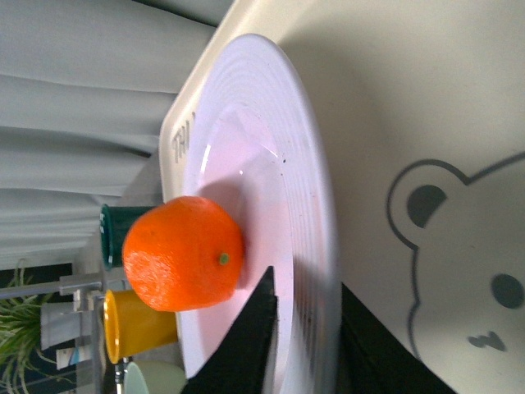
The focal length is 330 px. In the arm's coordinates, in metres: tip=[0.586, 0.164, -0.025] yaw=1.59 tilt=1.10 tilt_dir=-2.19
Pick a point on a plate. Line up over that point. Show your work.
Plate: pixel (256, 155)
Spot straight below the gripper: (401, 261)
Offset right in the image ~ -0.084 m
Offset up in the image ~ 0.052 m
Image right, in the arm's axes = (cos(yaw), sin(yaw)) = (cos(1.59), sin(1.59)) = (-0.019, 1.000)
Image up, in the arm's axes = (-sin(yaw), cos(yaw)) = (-1.000, -0.019)
Move = offset right * image right + offset up * image up = -0.084 * (-0.019, 1.000) + 0.052 * (-1.000, -0.019) = (-0.050, -0.085) m
New position = tip + move = (0.586, 0.164) + (-0.050, -0.085) = (0.536, 0.079) m
Distance to move = sqrt((-0.050)**2 + (-0.085)**2) = 0.099 m
Lined up before moving (within 0.02 m)? 0.099 >= 0.02, so no
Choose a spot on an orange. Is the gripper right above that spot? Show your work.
Orange: pixel (183, 249)
Spot straight below the gripper: (401, 261)
Offset right in the image ~ -0.082 m
Offset up in the image ~ -0.001 m
Image right, in the arm's axes = (cos(yaw), sin(yaw)) = (cos(1.59), sin(1.59)) = (-0.019, 1.000)
Image up, in the arm's axes = (-sin(yaw), cos(yaw)) = (-1.000, -0.019)
Move = offset right * image right + offset up * image up = -0.082 * (-0.019, 1.000) + (-0.001) * (-1.000, -0.019) = (0.003, -0.082) m
New position = tip + move = (0.586, 0.164) + (0.003, -0.082) = (0.589, 0.082) m
Distance to move = sqrt(0.003**2 + (-0.082)**2) = 0.082 m
Lined up (within 0.02 m)? 0.082 >= 0.02, so no
